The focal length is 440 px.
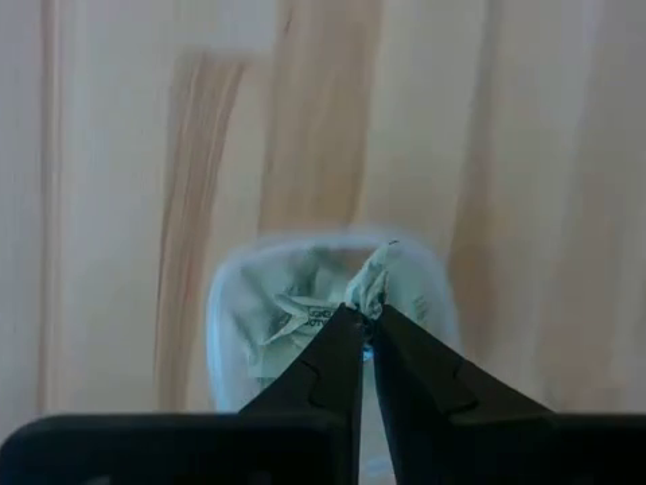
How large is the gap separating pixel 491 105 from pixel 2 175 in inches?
8.59

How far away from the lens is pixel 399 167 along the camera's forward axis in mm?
189

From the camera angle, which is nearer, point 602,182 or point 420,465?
point 420,465

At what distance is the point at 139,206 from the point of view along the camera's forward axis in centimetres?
19.6

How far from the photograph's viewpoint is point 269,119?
0.617 ft

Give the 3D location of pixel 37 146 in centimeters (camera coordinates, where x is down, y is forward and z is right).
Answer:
(-4.3, 19.4, -12.7)

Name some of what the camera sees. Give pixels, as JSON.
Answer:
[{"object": "clear bin", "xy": [246, 313]}]

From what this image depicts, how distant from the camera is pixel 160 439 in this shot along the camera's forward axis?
3.5 cm

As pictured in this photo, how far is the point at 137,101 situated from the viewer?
0.19 metres

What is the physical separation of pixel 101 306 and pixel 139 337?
0.89 inches

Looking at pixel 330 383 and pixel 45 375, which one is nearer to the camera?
pixel 330 383

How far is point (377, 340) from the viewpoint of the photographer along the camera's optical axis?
91 mm

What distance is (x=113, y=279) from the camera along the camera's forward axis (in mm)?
201

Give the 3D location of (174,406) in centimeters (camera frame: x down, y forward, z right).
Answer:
(7.9, 21.0, -7.2)

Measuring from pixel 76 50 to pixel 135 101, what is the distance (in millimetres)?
33

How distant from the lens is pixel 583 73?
180 mm

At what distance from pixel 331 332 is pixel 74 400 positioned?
0.605 feet

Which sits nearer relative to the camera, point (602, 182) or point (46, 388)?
point (602, 182)
